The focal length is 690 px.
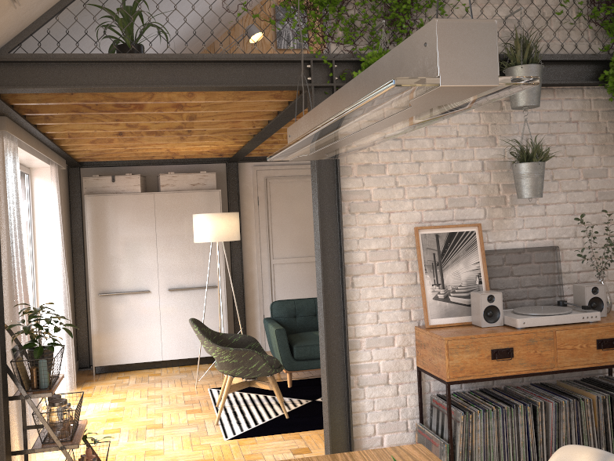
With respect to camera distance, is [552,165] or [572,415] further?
[552,165]

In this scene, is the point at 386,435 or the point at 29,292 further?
the point at 29,292

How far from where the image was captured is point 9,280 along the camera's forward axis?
4.41m

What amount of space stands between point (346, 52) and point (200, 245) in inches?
172

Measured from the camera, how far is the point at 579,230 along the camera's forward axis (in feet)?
14.1

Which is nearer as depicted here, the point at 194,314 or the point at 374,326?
the point at 374,326

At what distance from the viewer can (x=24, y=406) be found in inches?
169

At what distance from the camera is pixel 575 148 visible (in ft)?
14.1

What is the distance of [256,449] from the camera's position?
4940 mm

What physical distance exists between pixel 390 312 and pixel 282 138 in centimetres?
296

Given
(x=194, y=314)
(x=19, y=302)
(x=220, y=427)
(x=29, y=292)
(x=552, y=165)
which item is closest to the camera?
(x=552, y=165)

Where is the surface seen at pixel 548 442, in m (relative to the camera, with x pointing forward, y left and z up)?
(3.80, -1.31, -1.15)

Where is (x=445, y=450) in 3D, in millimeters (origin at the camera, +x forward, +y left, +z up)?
(3642, -719, -1146)

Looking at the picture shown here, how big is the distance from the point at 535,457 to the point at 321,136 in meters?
2.71

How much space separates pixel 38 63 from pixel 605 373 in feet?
12.4

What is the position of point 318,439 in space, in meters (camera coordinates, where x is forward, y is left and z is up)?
(5.10, -0.09, -1.53)

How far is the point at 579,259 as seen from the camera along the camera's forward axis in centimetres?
430

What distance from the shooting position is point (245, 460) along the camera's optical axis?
4.72m

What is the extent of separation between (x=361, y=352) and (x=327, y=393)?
32 cm

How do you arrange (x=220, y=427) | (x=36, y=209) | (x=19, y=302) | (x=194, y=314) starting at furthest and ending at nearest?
(x=194, y=314) → (x=36, y=209) → (x=220, y=427) → (x=19, y=302)

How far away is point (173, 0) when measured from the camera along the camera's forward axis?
17.6ft

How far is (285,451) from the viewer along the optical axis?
4861 mm

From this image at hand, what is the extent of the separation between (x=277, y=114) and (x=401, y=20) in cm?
154
